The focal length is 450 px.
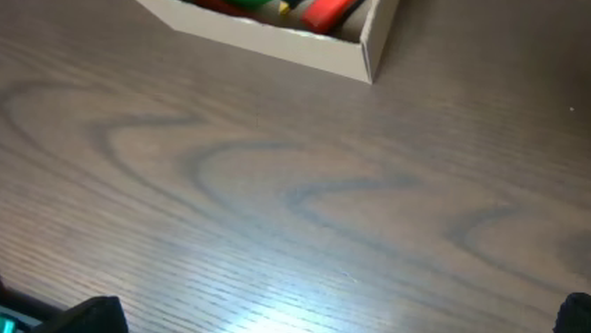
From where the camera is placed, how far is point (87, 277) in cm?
42.3

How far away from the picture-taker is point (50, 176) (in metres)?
0.44

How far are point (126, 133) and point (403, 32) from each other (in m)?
0.27

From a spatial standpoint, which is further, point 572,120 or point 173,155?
point 173,155

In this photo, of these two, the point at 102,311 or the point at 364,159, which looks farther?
the point at 364,159

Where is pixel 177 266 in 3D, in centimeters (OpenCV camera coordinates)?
(-10.1, 8.7, 40.5)

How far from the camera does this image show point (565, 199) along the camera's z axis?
0.34 metres

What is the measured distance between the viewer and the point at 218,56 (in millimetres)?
416

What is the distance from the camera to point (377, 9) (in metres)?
0.30

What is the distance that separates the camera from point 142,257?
41.3cm

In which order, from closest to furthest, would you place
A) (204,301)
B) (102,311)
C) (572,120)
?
(102,311) < (572,120) < (204,301)

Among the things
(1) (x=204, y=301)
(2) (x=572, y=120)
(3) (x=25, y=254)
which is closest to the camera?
(2) (x=572, y=120)

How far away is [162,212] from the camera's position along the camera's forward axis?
413 millimetres

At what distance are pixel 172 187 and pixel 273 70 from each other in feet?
0.45

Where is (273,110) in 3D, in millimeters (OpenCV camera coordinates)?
(-18, -49, 399)

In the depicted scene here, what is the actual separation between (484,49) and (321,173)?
17.2cm

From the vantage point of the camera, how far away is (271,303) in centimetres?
38.3

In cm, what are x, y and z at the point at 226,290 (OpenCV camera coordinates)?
(-5.8, 10.6, 39.3)

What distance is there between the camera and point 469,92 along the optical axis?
36.4 centimetres

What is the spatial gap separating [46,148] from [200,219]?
167 millimetres

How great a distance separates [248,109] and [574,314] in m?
0.34

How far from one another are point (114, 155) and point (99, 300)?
0.36m
